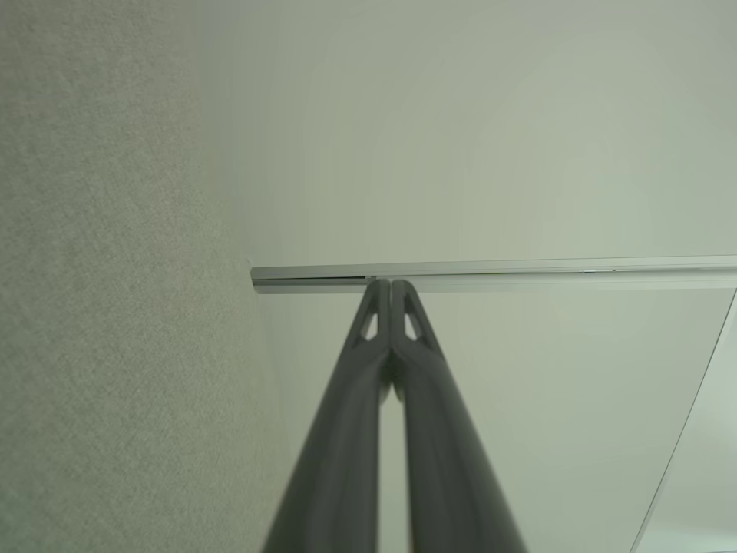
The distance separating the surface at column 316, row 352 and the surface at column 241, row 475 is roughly 47.8 centimetres.
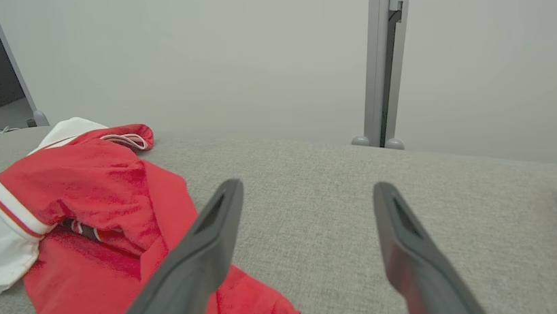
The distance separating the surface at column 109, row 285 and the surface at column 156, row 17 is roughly 67.7 centimetres.
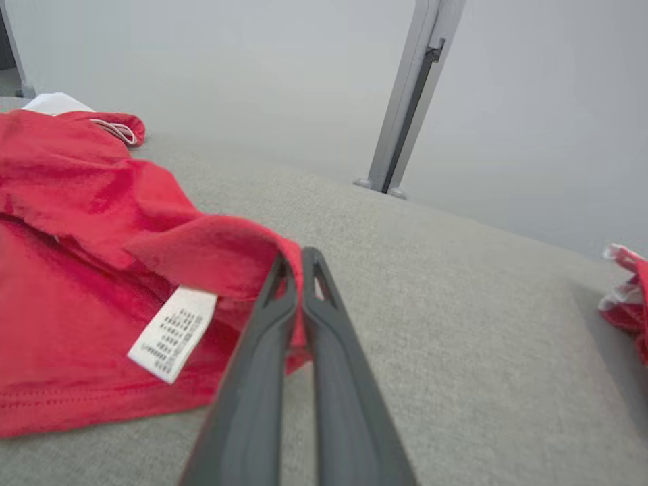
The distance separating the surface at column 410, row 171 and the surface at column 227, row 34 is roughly 43.2 centimetres.
